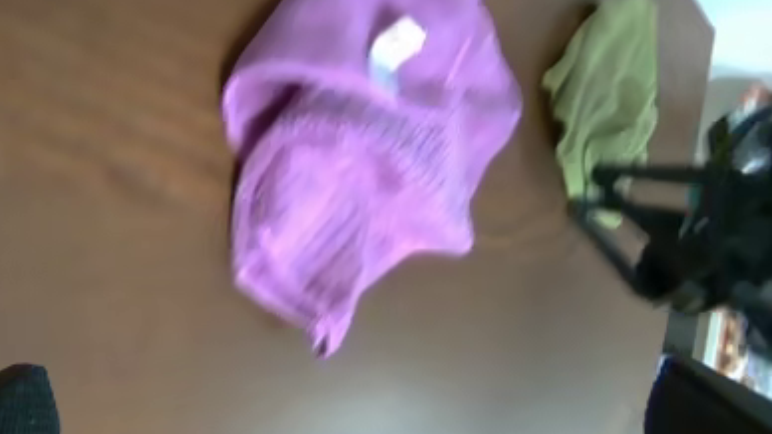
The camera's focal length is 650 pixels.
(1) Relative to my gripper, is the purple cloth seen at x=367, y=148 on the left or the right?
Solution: Right
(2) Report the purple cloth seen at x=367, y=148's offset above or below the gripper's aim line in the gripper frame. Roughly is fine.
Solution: 5cm down
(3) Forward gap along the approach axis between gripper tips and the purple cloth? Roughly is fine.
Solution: 19cm
